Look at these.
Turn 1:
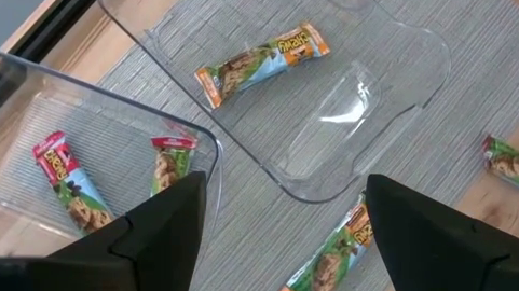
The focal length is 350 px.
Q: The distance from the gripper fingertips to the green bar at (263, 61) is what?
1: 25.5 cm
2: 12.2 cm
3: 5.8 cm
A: 1
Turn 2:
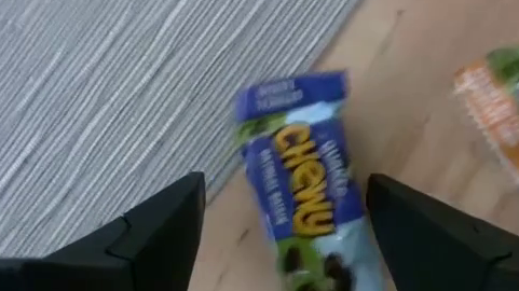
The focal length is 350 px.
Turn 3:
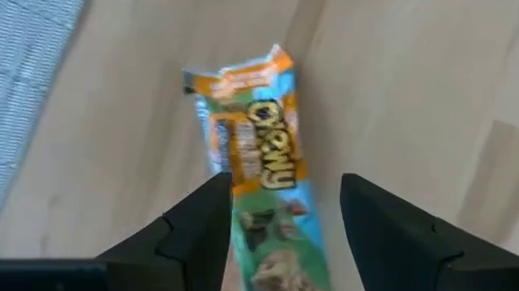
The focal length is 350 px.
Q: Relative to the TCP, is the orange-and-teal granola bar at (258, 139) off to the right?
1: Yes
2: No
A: 2
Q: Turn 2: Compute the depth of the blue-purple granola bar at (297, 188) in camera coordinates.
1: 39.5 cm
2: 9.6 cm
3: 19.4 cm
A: 2
